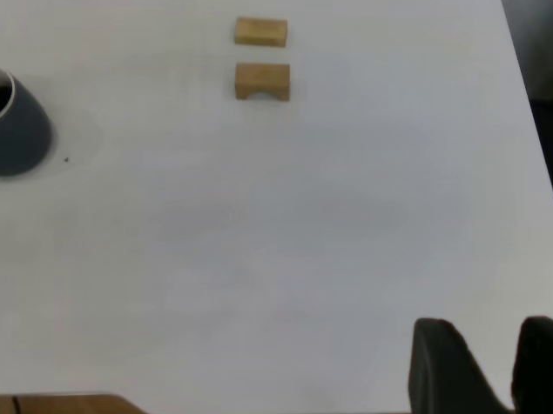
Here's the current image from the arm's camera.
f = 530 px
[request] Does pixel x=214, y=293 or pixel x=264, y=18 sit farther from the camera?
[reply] Pixel x=264, y=18
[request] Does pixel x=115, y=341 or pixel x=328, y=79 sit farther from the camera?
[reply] Pixel x=328, y=79
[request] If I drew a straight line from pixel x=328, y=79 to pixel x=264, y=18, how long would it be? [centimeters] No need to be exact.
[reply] About 11 cm
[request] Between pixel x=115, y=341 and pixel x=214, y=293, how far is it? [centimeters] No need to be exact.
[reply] About 10 cm
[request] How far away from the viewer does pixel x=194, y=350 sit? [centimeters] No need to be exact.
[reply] About 49 cm
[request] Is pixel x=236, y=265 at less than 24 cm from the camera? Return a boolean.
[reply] False
